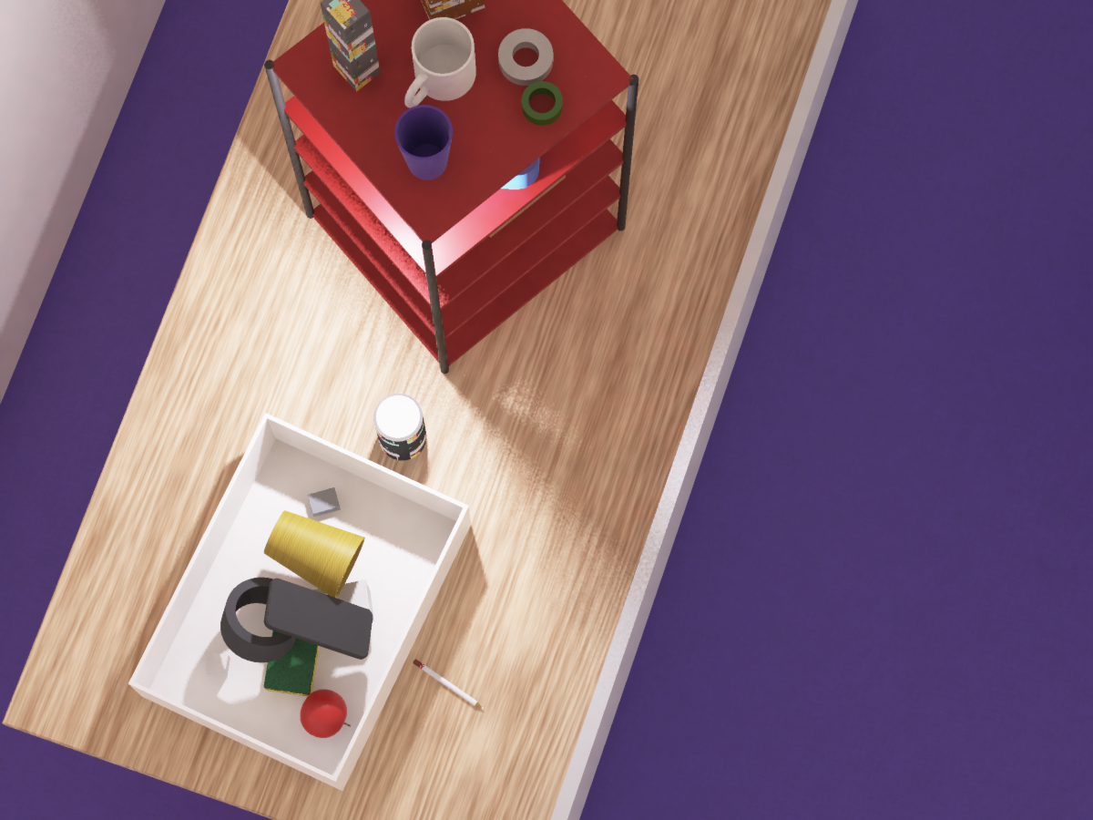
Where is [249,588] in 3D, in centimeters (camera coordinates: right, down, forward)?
(-39.4, 23.6, 350.0)

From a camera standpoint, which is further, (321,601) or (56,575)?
(56,575)

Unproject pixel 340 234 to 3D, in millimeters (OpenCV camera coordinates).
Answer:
(-289, -245, 3697)

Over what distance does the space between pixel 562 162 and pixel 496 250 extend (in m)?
0.18

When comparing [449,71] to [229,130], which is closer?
[449,71]

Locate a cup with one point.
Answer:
(424, 140)

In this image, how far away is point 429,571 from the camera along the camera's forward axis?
11.771 ft

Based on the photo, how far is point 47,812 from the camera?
13.541 feet

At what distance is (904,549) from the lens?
4.23 metres

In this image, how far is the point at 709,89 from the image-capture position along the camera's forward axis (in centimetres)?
376.1

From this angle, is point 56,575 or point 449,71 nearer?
point 449,71

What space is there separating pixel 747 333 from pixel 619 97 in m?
0.68

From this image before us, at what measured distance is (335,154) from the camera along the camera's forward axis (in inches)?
129.27

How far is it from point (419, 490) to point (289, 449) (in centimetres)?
22.3

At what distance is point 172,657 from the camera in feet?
11.68

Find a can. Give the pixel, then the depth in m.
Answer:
(400, 426), 3.515 m

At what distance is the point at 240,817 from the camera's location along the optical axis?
4.12 meters

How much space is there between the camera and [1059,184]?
14.366ft

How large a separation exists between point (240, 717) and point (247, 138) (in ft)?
2.70
